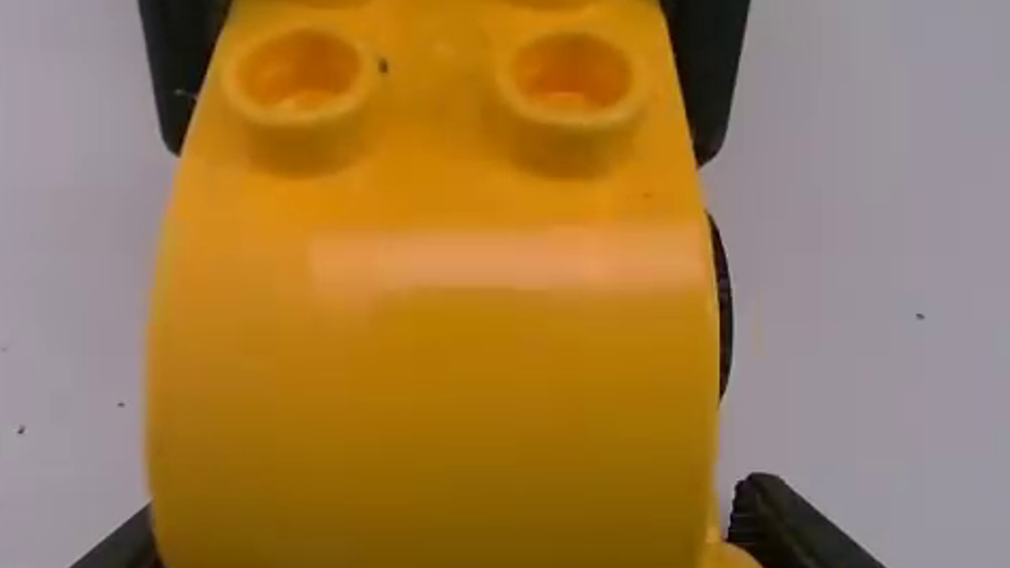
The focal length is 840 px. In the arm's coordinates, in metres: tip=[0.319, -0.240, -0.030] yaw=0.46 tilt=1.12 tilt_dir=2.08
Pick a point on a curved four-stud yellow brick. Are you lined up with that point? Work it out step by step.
Curved four-stud yellow brick: pixel (436, 389)
Spot straight below the gripper: (468, 530)
Offset right in the image ≈ 0.003 m
Offset up in the image ≈ -0.010 m, ignoring height (the point only appears above the landing spot because of the viewpoint)
Image right, in the arm's axes = (cos(yaw), sin(yaw)) = (cos(0.46), sin(0.46)) = (0.896, 0.444)
Image up, in the arm's axes = (-sin(yaw), cos(yaw)) = (-0.444, 0.896)
Move = offset right · image right + offset up · image up = 0.003 · (0.896, 0.444) + (-0.010) · (-0.444, 0.896) = (0.007, -0.008) m
Target = tip + move = (0.319, -0.240) + (0.007, -0.008) = (0.326, -0.248) m
Length of the move = √(0.007² + (-0.008)²) = 0.011 m
Lined up (within 0.02 m)? 0.011 < 0.02, so yes
